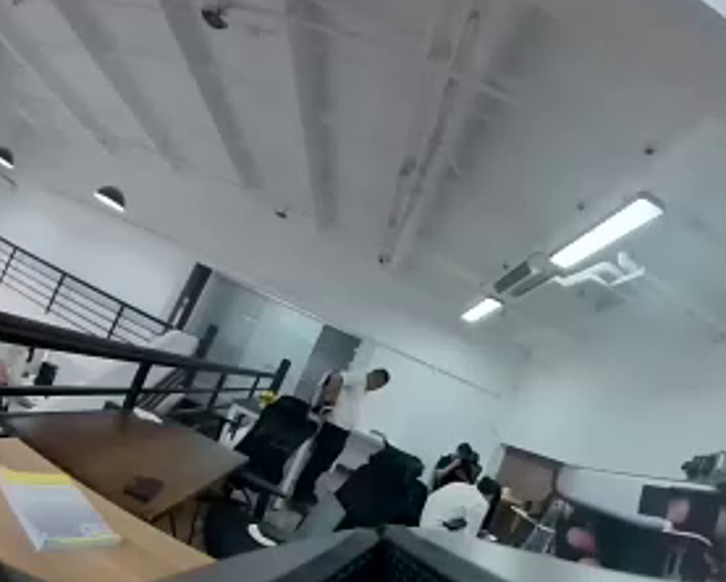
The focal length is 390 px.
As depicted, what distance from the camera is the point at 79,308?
18.571 feet

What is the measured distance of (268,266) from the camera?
6032 millimetres

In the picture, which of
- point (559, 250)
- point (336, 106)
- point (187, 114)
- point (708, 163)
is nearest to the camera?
point (708, 163)

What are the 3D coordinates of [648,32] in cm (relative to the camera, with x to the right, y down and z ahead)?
(144.4, -136.4, 160.5)

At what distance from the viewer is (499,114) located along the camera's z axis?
2812 millimetres

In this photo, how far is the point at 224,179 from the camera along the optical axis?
19.498 feet

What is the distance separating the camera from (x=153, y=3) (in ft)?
9.834

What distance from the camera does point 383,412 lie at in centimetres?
560.9

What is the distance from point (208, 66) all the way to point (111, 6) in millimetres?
1180

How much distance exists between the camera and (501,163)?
3.287m

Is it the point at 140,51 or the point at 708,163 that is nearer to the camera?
the point at 708,163

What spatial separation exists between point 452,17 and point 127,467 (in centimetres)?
271.4

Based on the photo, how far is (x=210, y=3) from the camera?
6.817 feet

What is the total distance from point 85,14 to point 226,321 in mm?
4525

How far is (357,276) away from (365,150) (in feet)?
7.760

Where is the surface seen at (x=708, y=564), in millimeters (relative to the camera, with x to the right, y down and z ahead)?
(210, 160, 158)

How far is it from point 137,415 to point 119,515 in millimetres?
988

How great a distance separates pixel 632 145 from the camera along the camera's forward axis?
2.367 m

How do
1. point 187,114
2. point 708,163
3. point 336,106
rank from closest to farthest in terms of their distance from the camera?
point 708,163 → point 336,106 → point 187,114

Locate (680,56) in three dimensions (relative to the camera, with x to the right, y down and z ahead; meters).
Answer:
(1.643, -1.276, 1.611)

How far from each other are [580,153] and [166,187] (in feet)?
19.039

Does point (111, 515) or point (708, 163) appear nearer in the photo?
point (111, 515)

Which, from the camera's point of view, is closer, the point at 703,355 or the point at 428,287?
the point at 703,355
